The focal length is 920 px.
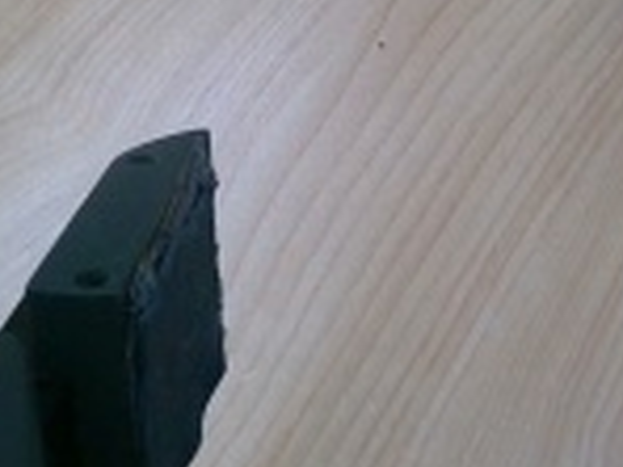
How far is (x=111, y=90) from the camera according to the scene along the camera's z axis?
0.792 feet

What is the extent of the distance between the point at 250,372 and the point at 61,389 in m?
0.144

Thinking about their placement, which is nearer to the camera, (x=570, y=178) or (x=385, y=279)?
(x=385, y=279)

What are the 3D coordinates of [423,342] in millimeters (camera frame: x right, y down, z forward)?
(29, 28, 234)

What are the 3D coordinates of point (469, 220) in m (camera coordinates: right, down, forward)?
(0.044, -0.004, 0.253)

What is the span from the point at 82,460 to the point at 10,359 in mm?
11

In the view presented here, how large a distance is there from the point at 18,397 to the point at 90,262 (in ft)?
0.046

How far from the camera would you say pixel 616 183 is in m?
0.273

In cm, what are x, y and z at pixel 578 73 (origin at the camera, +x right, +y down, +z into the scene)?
(8.6, -5.2, 28.8)

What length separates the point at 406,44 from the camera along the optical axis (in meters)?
0.275

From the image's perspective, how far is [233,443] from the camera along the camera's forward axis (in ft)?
0.690

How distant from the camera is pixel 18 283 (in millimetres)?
213

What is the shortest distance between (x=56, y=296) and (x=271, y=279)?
156mm

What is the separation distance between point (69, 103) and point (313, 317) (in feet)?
0.274

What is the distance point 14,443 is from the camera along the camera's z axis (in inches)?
2.52

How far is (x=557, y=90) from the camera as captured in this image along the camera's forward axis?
0.282 metres

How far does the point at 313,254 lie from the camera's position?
236 mm

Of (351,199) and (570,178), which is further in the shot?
(570,178)

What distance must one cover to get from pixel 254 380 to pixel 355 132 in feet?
0.255

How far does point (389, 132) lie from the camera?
0.259 meters
